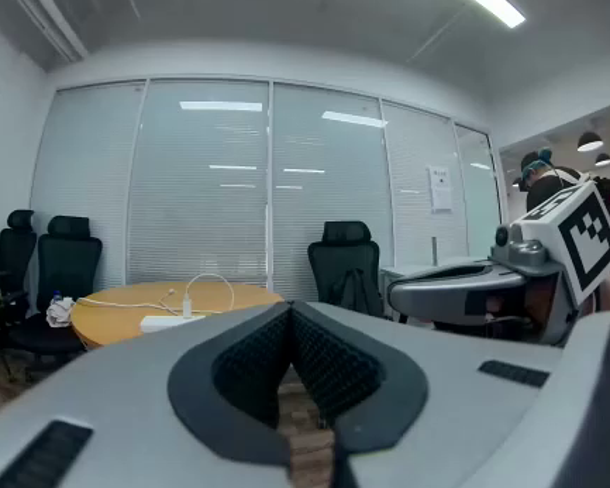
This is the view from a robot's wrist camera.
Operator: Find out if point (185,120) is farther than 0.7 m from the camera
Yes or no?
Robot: yes
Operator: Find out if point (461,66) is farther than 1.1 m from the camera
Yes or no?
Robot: yes
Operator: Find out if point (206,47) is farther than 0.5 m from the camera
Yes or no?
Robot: yes
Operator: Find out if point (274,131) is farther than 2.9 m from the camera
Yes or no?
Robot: no
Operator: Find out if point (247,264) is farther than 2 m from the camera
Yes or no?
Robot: no
